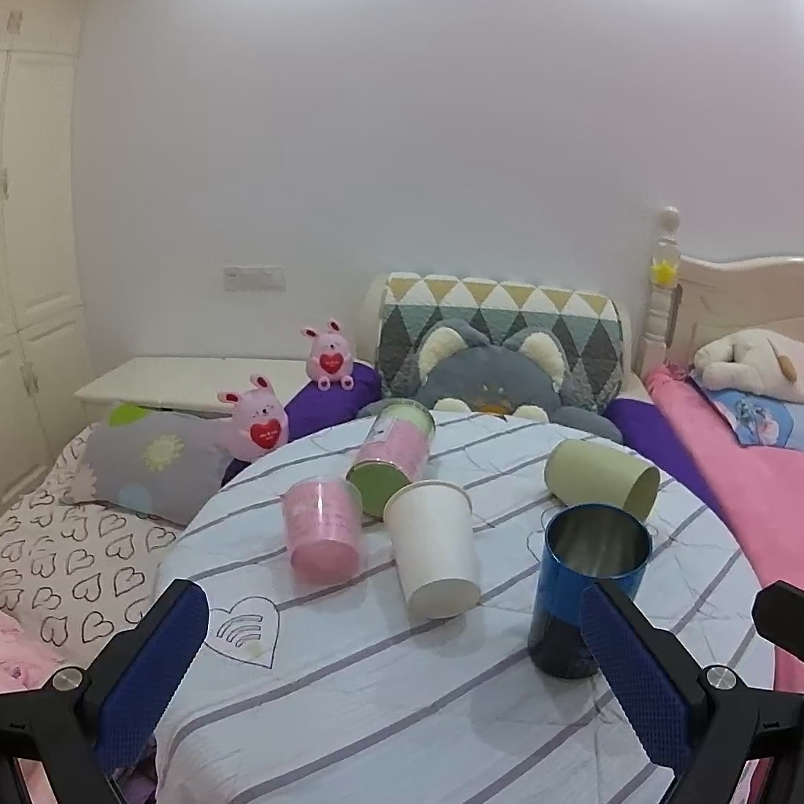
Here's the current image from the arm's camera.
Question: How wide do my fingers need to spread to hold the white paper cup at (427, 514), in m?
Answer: 0.060 m

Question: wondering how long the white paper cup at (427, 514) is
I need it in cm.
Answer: 10.6 cm

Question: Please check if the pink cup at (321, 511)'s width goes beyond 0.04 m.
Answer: yes

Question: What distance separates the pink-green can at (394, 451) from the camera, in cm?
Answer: 41.2 cm

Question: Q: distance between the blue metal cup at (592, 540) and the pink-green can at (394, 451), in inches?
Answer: 8.0 in

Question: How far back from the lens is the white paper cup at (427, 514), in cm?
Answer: 33.3 cm

